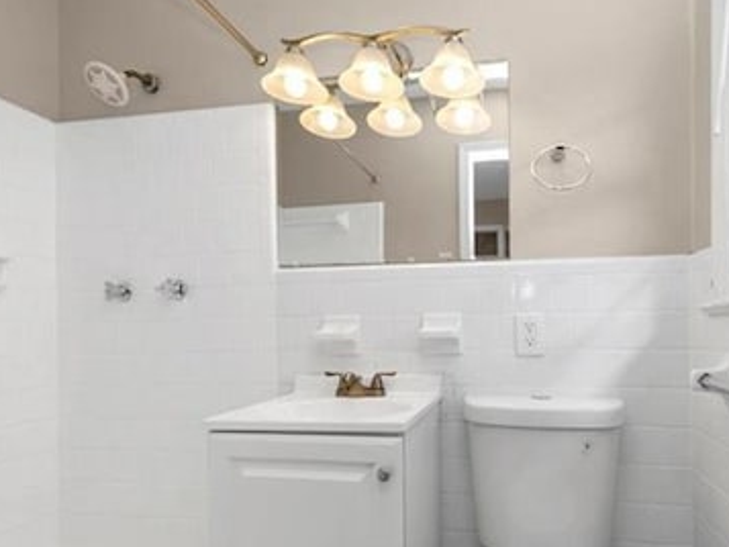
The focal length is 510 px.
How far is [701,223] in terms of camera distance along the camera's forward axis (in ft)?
4.14

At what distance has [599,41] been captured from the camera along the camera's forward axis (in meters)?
1.47

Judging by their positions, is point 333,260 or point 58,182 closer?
point 333,260

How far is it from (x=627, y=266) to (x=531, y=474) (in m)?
0.65

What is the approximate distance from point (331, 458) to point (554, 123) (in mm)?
1136

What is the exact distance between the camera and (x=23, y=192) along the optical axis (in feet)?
6.45

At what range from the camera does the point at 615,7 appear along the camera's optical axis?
1465 millimetres

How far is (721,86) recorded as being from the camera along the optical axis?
1110mm

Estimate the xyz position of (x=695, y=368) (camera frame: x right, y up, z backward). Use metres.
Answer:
(0.91, -0.26, -1.25)

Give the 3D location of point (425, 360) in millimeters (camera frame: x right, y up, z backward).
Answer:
(201, -271, -1554)

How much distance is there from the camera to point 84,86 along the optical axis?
2.09 metres

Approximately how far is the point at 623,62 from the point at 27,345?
2.09 metres

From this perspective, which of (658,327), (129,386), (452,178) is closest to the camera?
(658,327)

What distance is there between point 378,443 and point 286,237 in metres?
0.86

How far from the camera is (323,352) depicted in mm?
1679

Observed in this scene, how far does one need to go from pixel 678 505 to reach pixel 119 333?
73.8 inches

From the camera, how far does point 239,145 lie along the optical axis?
1841 millimetres

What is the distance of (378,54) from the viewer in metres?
1.56

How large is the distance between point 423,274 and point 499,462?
60 cm

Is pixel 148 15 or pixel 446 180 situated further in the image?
pixel 148 15

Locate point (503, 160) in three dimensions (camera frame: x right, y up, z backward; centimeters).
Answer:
(44, 34, -155)

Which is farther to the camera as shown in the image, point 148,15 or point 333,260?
point 148,15

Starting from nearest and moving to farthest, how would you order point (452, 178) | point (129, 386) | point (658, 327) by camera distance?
point (658, 327) < point (452, 178) < point (129, 386)
